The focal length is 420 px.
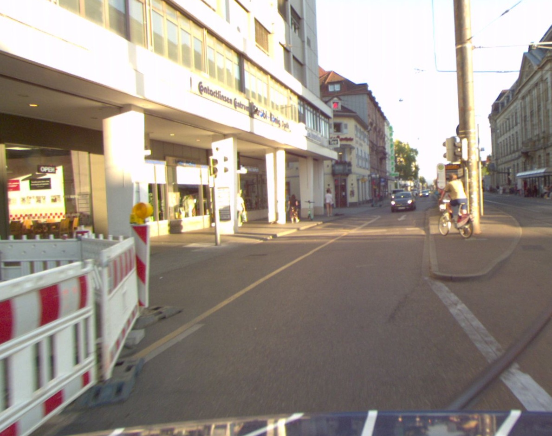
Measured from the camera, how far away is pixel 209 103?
14533mm

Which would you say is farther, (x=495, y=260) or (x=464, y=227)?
(x=464, y=227)

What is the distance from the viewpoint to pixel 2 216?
13547 mm

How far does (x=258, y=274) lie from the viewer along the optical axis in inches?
377

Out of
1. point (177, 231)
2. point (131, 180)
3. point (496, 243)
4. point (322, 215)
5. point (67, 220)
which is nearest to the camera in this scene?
point (496, 243)

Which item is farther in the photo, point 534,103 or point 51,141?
point 534,103

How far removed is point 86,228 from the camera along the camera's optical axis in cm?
1717

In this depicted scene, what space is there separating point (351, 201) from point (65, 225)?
33.7 meters

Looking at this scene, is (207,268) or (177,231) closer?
(207,268)

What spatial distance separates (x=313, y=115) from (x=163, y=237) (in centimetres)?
1335

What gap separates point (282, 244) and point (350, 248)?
3640 mm

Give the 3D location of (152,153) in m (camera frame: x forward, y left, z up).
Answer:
(19.49, 4.89, 2.78)

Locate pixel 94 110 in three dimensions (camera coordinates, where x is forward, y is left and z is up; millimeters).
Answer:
(12492, 4528, 2874)

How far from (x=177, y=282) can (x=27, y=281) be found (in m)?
2.72

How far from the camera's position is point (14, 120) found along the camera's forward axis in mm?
13857

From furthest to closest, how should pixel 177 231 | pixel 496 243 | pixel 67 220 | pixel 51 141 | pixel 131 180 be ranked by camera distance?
pixel 177 231 → pixel 67 220 → pixel 51 141 → pixel 131 180 → pixel 496 243

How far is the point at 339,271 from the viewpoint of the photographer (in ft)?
28.9

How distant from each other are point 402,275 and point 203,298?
3.60m

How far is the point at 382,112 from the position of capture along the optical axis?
72.4 metres

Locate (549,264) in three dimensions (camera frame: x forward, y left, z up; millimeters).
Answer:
(7505, -5488, -962)

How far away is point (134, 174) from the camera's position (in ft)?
41.4

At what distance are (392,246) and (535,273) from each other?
5175mm

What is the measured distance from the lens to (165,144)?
798 inches
